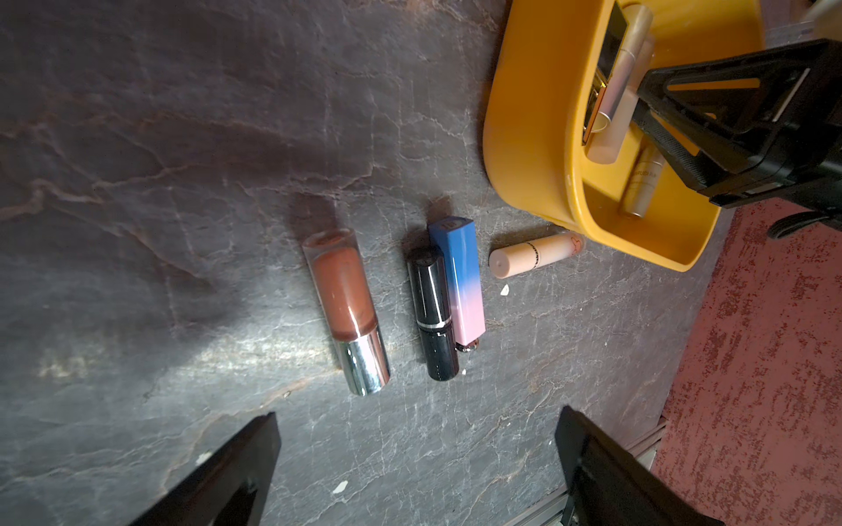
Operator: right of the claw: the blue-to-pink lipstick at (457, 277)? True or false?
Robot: True
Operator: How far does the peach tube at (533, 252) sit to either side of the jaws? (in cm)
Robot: 8 centimetres to the right or so.
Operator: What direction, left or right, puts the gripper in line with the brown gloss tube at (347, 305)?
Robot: Hmm, left.
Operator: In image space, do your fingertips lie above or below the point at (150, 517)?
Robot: In the picture, the fingertips are above the point at (150, 517).
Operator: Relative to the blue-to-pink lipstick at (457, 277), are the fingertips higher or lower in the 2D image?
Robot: In the 2D image, the fingertips appear lower than the blue-to-pink lipstick at (457, 277).
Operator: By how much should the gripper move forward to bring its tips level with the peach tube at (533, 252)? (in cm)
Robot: 12 centimetres or so.
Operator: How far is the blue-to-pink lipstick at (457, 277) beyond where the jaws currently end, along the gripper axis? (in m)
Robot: Roughly 0.08 metres ahead of the tips.
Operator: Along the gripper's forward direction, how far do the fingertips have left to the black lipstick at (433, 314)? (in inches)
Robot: Approximately 3 inches.
